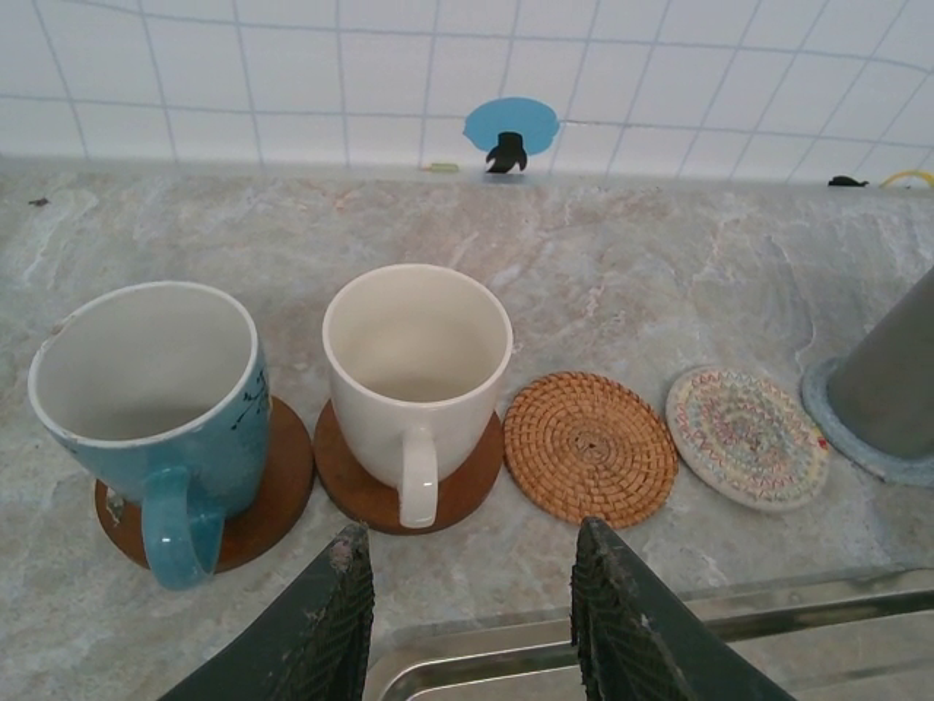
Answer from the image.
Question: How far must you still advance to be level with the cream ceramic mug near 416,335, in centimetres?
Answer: 19.6 cm

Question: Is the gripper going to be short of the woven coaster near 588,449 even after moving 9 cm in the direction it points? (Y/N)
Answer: Y

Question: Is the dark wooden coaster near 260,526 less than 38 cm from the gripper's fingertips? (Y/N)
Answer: Y

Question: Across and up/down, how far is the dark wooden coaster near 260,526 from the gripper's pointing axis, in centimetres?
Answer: left: 10.6 cm / down: 13.8 cm

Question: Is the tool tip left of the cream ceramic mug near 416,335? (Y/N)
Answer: N

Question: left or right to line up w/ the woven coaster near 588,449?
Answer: right

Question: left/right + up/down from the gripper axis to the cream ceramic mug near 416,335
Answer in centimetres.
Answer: left: 2.7 cm / down: 5.4 cm

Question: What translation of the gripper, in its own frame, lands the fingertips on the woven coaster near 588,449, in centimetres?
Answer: right: 7.2 cm / down: 13.8 cm / forward: 21.1 cm

